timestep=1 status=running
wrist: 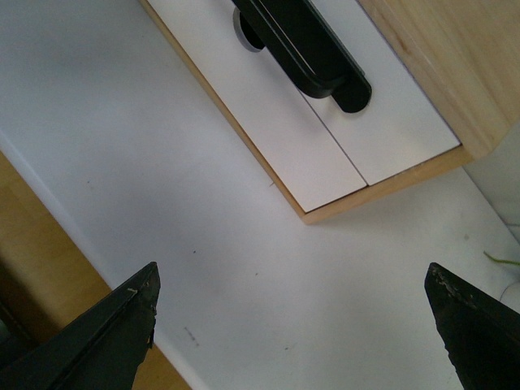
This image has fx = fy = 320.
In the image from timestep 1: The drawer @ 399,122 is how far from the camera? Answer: Roughly 21.1 cm
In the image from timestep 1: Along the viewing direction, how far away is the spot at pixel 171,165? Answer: Roughly 32.8 cm
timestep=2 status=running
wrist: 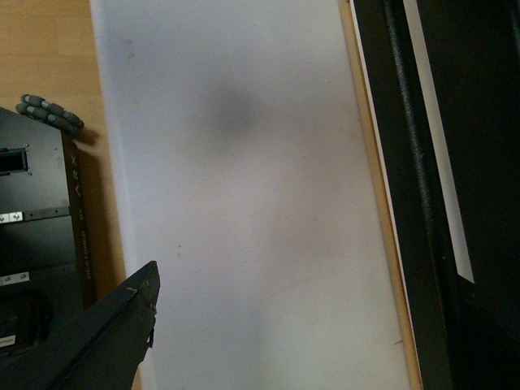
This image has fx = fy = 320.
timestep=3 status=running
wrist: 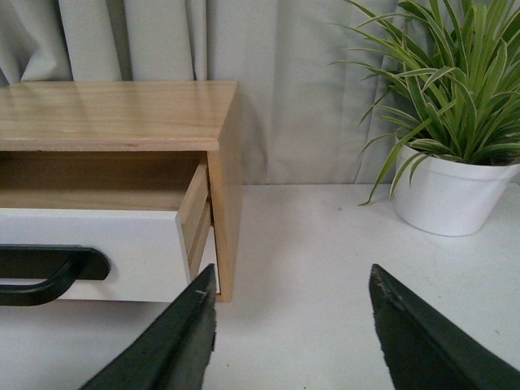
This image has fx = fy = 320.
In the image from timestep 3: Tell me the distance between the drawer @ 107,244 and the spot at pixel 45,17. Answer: Roughly 46.5 cm
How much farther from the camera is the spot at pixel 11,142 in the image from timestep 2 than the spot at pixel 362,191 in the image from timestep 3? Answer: 13.4 cm
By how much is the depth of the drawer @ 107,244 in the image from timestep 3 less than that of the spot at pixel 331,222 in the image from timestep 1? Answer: 17.4 cm
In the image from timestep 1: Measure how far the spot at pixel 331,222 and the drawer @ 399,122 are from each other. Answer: Roughly 19.5 cm
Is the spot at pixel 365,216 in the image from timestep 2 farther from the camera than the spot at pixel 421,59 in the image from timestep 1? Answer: Yep
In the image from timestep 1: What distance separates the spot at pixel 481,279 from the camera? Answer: Roughly 47.1 cm
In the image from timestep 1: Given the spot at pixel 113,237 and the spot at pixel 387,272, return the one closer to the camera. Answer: The spot at pixel 113,237
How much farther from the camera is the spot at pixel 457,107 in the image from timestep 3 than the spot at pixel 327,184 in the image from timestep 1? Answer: 14.2 cm
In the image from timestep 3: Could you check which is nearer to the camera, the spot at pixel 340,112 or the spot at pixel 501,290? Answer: The spot at pixel 501,290
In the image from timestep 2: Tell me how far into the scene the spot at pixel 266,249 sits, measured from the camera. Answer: Roughly 24.2 cm
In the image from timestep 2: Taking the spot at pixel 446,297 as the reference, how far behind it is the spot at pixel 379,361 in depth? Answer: Roughly 16.8 cm
